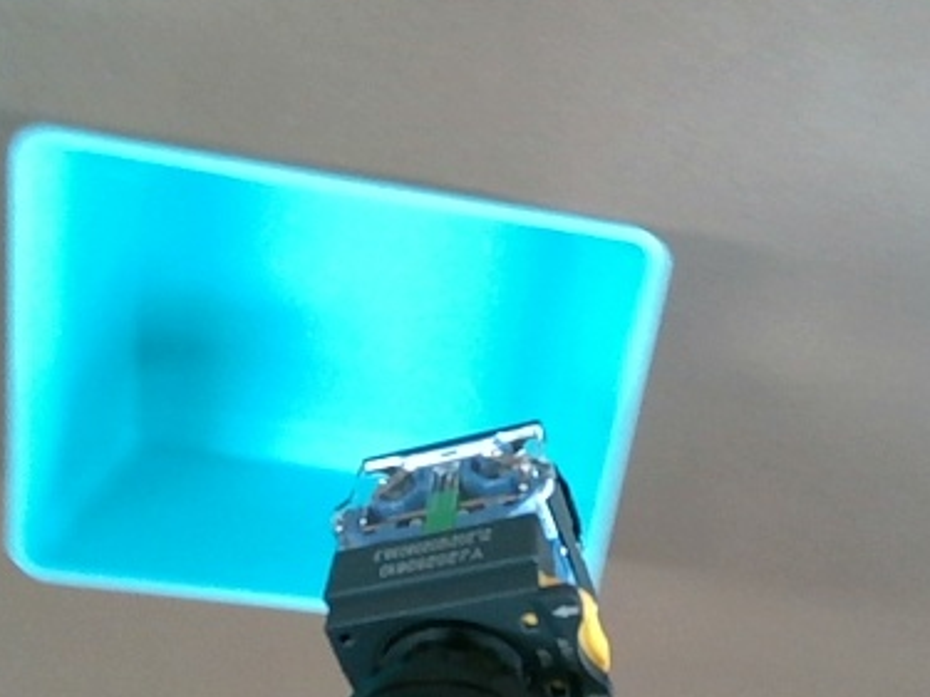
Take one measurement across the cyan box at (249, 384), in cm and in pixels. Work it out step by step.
True size ~ 14.3 cm
Edges: (10, 347), (629, 445)
Apparent size = sqrt((629 - 10)**2 + (445 - 347)**2) = 627 px
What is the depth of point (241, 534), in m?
0.262
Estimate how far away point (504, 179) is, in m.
0.279
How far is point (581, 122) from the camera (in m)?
0.275
